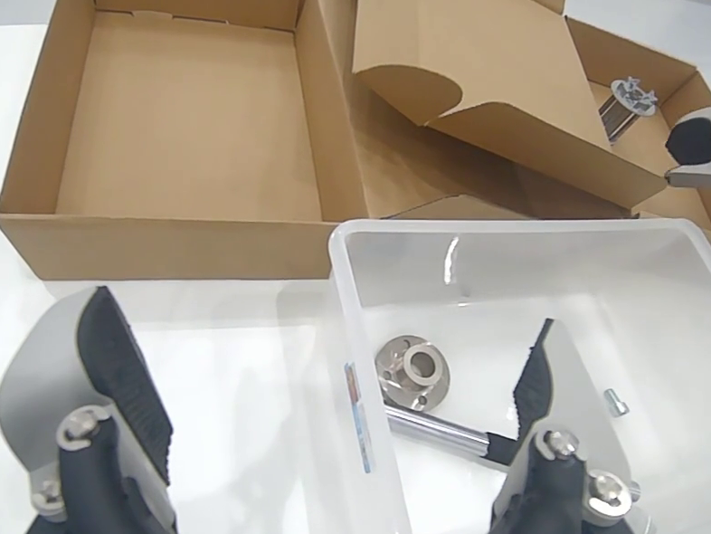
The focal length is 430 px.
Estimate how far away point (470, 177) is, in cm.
35.4
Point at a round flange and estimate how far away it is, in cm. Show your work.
Location: (411, 368)
Edge pixels: (400, 335), (425, 410)
Size in pixels = √((425 - 400)² + (410 - 335)²) = 79 px
True size ≈ 5.6 cm
Distance from the camera = focal length · true size / size in pixels = 430 · 5.6 / 79 = 30.5 cm
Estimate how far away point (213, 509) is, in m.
0.264
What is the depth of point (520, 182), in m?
0.364
